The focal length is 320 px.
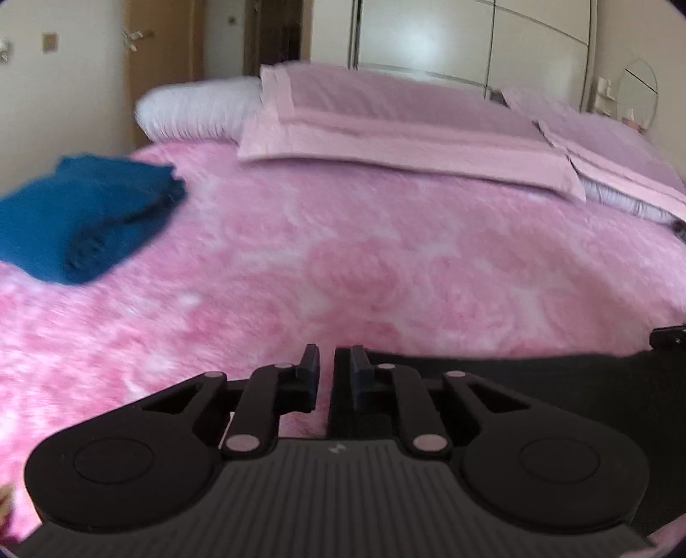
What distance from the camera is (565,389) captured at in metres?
0.173

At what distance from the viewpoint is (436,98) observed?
1.898 ft

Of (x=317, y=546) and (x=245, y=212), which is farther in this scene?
(x=245, y=212)

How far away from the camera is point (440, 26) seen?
152.2cm

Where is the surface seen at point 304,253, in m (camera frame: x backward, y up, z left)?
(-0.322, 0.022, 0.034)

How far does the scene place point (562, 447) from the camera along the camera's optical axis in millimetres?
50

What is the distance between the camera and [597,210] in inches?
23.78

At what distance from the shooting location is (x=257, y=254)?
0.310 meters

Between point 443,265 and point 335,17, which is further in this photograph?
point 335,17

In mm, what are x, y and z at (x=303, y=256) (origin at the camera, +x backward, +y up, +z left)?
(-316, 18, 34)

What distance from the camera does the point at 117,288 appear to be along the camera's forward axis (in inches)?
9.22

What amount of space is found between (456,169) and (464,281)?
353 millimetres

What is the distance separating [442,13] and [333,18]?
2.314 feet

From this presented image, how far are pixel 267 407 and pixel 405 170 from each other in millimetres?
590

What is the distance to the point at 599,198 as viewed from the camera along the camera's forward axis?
2.138ft

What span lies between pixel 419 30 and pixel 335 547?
2.270 meters

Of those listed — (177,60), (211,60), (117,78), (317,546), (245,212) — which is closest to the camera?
(317,546)

